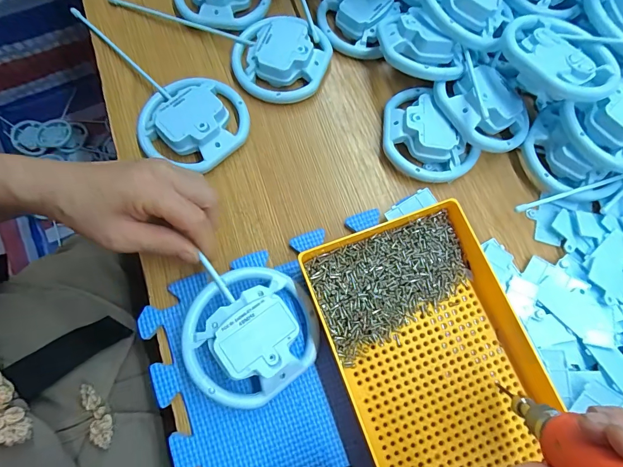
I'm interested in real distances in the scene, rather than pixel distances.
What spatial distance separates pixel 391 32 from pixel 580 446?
356mm

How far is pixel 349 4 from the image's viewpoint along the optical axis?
15.07 inches

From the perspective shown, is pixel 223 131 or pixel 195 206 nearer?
pixel 195 206

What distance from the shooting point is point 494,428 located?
0.916ft

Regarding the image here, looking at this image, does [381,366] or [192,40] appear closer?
[381,366]

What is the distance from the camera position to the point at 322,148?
35.7 cm

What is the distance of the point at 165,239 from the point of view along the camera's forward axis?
0.273 m

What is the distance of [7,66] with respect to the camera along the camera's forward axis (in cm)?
110.0

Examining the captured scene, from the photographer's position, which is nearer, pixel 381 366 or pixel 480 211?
pixel 381 366

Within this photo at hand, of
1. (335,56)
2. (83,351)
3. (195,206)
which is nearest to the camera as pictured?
(195,206)

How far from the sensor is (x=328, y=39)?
0.380 metres

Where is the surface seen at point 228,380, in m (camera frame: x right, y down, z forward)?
(-0.062, 0.111, 0.274)

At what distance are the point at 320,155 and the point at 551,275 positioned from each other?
244mm

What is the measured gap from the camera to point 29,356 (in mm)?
291

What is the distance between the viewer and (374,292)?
289mm

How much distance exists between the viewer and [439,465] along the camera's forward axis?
271 mm

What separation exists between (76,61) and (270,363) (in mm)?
1297

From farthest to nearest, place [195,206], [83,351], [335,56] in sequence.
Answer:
[335,56], [83,351], [195,206]

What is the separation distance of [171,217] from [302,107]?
0.622ft

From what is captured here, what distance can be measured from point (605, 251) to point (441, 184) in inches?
6.34

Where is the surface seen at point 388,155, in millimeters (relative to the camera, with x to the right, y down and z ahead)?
(76, -76, 345)

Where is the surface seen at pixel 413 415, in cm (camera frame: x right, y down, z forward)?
(8.0, 14.3, 27.9)

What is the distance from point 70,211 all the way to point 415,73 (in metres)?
0.311
